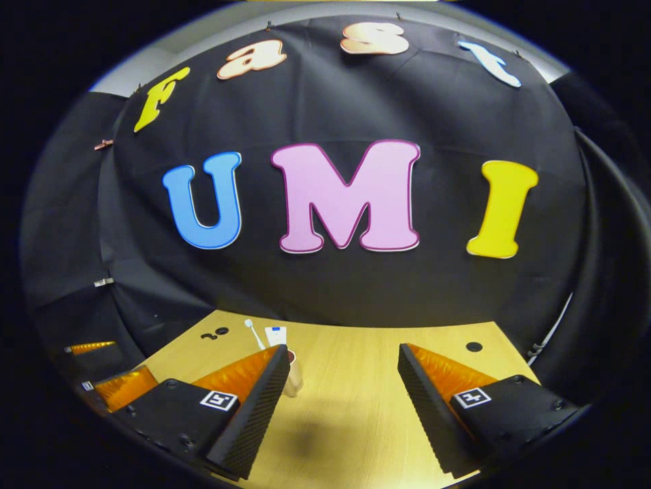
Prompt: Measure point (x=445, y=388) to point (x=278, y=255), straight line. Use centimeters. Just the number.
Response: 57.4

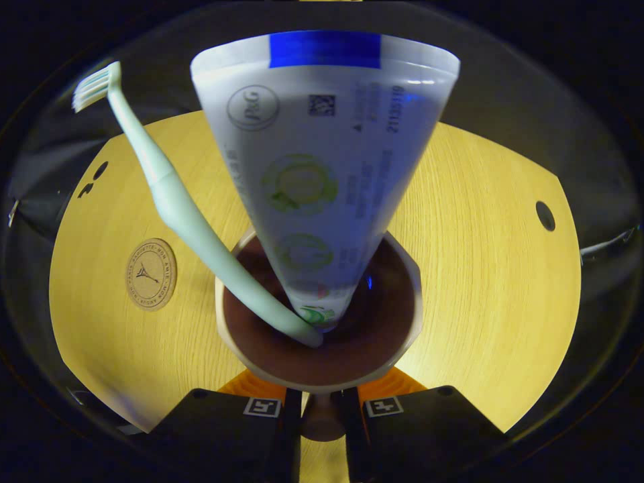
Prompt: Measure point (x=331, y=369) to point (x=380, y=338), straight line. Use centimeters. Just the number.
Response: 2.9

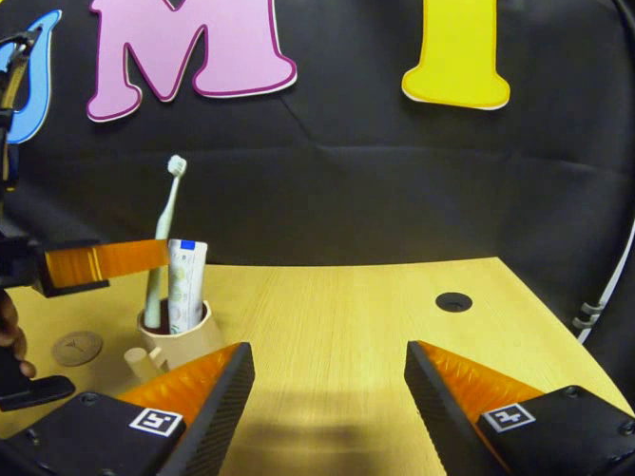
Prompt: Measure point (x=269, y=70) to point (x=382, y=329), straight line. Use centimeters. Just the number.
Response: 42.1

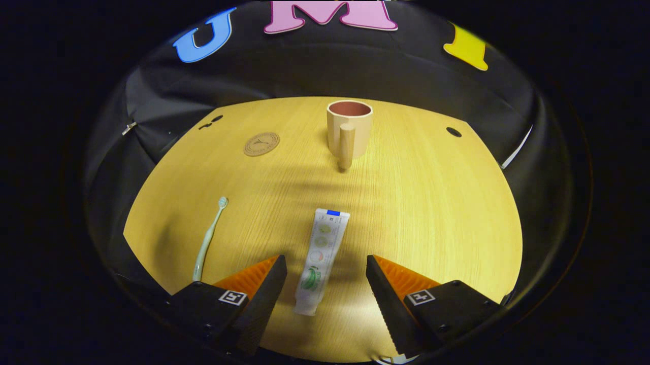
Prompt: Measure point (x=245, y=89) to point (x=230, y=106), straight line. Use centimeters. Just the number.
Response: 15.1

